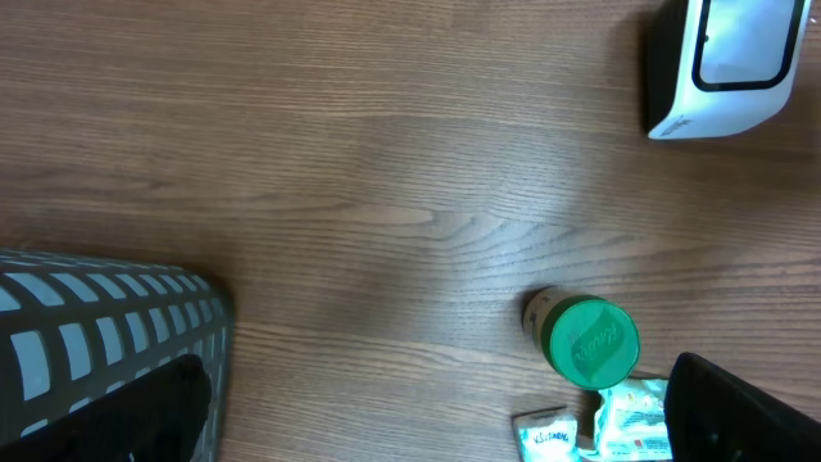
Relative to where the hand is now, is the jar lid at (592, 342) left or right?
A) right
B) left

A) right

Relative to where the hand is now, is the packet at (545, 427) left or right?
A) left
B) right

B) right

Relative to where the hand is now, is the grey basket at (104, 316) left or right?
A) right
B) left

B) left

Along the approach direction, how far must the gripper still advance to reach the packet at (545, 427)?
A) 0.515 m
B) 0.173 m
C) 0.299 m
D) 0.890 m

B) 0.173 m

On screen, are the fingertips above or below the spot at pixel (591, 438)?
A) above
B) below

A) above

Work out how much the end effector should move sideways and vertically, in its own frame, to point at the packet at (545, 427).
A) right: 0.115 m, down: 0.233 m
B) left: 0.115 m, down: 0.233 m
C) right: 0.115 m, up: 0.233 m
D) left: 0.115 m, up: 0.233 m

A) right: 0.115 m, down: 0.233 m

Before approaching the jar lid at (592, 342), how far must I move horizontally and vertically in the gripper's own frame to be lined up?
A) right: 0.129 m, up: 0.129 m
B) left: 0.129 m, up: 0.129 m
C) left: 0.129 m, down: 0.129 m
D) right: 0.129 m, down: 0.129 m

D) right: 0.129 m, down: 0.129 m

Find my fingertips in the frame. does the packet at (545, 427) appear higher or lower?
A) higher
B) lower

B) lower

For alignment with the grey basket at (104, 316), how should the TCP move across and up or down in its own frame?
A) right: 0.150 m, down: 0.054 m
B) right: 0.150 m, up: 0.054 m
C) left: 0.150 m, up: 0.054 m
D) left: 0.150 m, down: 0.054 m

D) left: 0.150 m, down: 0.054 m

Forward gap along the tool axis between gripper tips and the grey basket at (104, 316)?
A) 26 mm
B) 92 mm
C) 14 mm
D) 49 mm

B) 92 mm

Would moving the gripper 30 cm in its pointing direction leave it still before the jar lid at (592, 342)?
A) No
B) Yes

A) No

